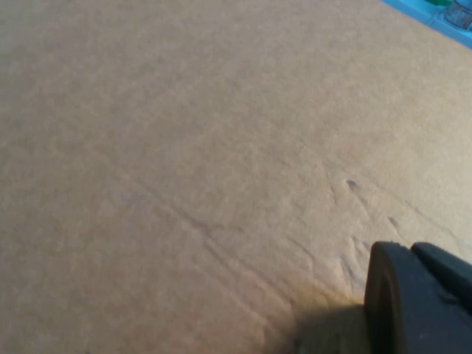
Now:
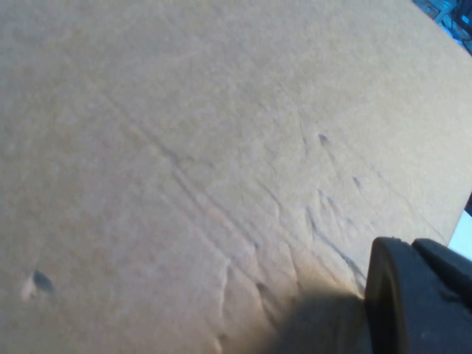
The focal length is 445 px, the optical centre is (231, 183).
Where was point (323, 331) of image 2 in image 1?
out of view
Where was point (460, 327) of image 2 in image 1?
on the gripper
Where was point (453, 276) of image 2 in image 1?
on the gripper
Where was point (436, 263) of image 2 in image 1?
on the gripper
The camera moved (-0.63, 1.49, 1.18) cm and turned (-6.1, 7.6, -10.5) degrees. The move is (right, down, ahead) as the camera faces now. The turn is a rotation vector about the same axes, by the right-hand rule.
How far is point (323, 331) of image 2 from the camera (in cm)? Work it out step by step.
Match in image 1: out of view, so can't triangulate
Depth by eye ≈ 10.9 cm
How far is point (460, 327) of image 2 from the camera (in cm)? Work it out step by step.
Match in image 1: it moves with the camera, so can't triangulate
Depth by eye ≈ 7.7 cm
